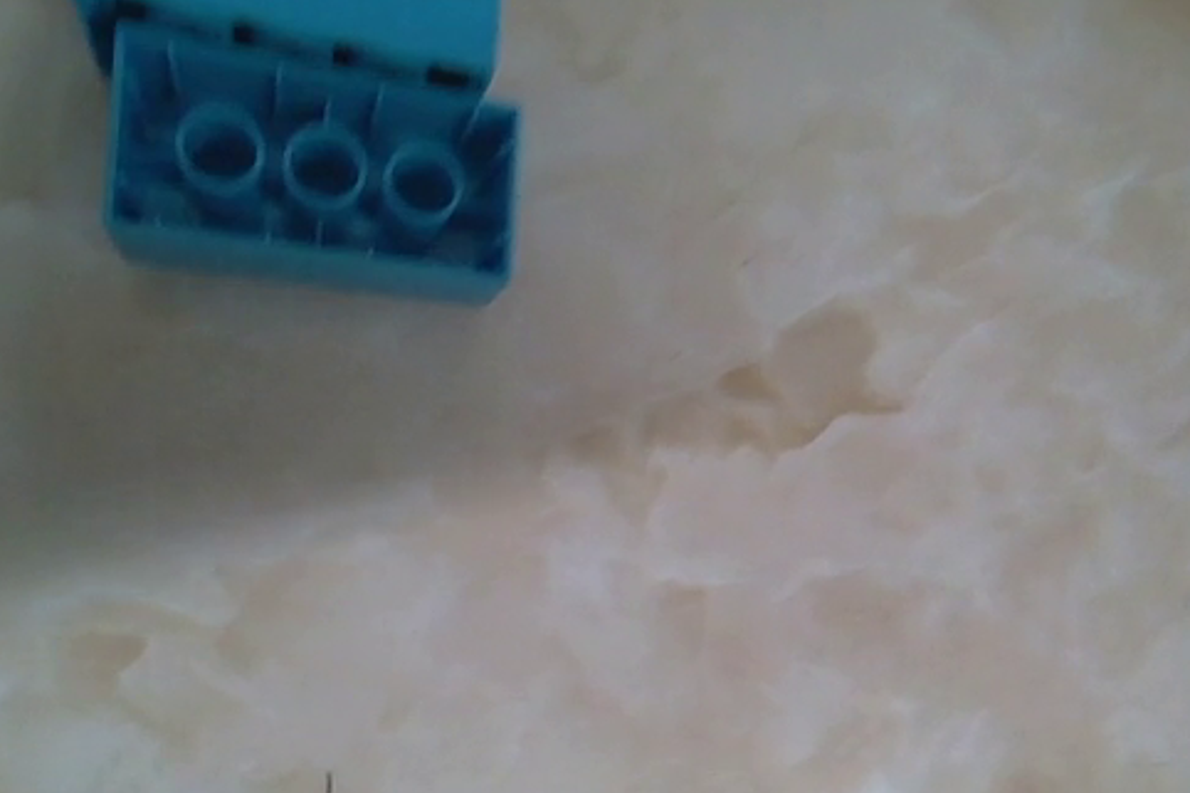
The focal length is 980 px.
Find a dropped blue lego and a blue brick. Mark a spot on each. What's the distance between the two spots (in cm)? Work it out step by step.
Dropped blue lego: at (260, 161), depth ≈ 15.3 cm
Blue brick: at (378, 1), depth ≈ 15.2 cm
Offset across the image ≈ 3.1 cm
Depth offset = 15.3 - 15.2 = 0.1 cm
Distance = √(offset across the image² + depth offset²) = √(3.1² + 0.1²) = 3.1 cm
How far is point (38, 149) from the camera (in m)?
0.163
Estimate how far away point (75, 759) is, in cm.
16.5
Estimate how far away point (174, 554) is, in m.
0.170
